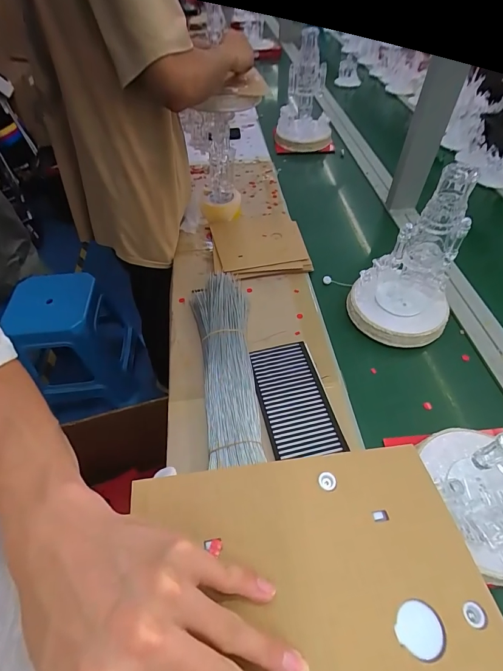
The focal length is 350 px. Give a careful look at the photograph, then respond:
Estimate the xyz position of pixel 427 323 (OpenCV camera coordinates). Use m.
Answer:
(0.371, -0.025, 0.742)

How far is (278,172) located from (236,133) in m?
0.28

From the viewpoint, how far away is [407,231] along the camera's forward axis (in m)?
0.62

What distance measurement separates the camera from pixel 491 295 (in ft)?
3.77

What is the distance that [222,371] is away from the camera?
642mm

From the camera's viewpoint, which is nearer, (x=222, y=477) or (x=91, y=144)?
(x=222, y=477)

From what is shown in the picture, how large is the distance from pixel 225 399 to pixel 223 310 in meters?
0.21

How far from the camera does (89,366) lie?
1.34 meters

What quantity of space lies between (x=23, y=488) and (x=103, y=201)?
28.97 inches

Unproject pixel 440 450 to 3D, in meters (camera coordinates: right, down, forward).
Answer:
(0.307, 0.186, 0.573)

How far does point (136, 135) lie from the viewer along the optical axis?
0.66 m

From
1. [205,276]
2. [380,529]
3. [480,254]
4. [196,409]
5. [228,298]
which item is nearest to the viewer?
[380,529]

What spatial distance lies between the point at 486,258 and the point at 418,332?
1.921 feet

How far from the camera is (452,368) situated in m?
0.72

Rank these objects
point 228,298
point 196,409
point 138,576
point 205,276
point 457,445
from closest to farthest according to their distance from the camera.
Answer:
point 138,576 < point 457,445 < point 196,409 < point 228,298 < point 205,276

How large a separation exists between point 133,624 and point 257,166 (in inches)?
48.82

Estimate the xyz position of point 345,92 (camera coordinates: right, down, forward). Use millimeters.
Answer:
(430, -1113, 1613)

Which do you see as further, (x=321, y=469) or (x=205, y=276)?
(x=205, y=276)

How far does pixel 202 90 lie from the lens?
0.61 metres

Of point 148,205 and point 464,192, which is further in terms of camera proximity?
point 148,205

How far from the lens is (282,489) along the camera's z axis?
251 millimetres

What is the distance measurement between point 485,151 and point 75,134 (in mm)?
1252

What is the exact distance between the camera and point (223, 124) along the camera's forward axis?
2.464 ft
